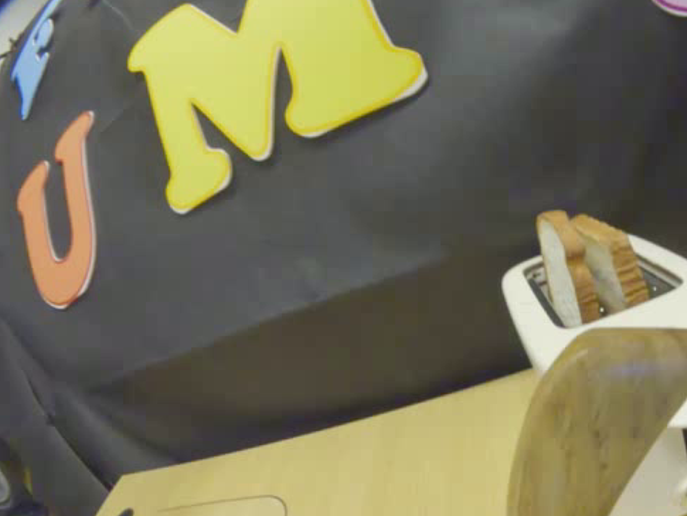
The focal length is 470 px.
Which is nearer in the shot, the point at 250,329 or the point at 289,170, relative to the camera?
the point at 289,170

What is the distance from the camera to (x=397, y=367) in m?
0.525

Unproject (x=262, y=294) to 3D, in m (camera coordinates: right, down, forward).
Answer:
(-0.094, 0.041, 0.532)

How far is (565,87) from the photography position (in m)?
0.349

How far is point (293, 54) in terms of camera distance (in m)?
0.426

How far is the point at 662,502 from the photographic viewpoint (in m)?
0.185

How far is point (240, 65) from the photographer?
45.1 centimetres

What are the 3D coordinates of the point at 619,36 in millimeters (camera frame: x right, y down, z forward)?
(201, -235, 315)

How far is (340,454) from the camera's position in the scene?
514 mm

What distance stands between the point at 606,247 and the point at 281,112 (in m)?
0.343

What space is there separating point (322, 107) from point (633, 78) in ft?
0.917

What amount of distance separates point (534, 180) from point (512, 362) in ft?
0.760

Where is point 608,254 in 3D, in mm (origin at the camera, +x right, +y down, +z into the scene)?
(149, -7, 237)

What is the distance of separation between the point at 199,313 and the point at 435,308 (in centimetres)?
30.5

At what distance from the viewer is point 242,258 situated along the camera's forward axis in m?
0.526

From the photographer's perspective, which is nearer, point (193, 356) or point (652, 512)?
point (652, 512)

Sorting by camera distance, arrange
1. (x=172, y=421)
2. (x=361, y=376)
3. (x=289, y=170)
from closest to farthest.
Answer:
(x=289, y=170) → (x=361, y=376) → (x=172, y=421)

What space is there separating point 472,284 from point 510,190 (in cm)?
11.5

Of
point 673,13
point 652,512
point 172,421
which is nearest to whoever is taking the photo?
point 652,512

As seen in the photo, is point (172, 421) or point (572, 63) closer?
point (572, 63)

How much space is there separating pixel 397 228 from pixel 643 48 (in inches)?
11.58

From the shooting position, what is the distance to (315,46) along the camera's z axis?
16.35 inches

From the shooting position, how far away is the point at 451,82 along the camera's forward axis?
1.252ft
